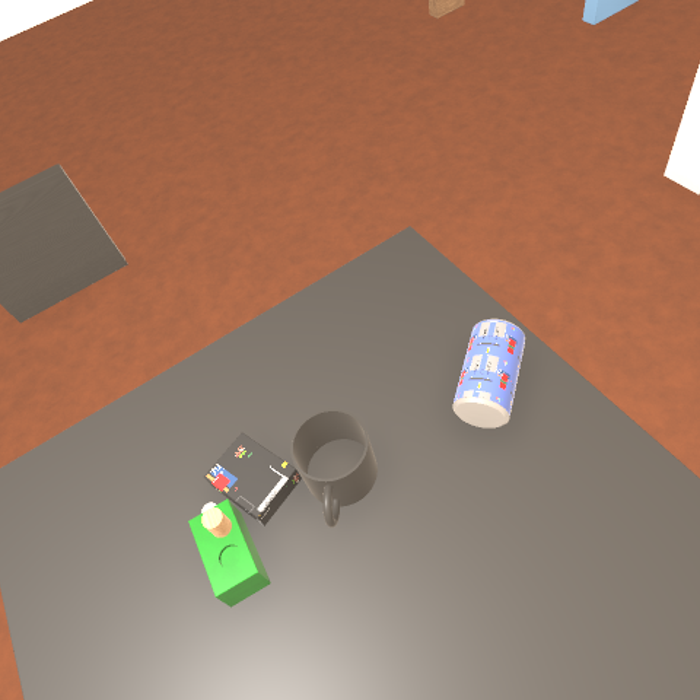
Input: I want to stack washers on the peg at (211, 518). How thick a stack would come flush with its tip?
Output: 3.0 centimetres
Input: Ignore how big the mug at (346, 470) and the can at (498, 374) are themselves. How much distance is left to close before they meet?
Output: 10.7 centimetres
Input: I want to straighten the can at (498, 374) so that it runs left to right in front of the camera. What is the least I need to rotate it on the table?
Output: 71 degrees
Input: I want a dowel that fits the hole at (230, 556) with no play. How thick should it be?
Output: 2.5 centimetres
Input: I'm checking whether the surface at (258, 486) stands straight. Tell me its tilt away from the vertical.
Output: 90 degrees
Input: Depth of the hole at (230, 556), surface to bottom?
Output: 0.5 centimetres
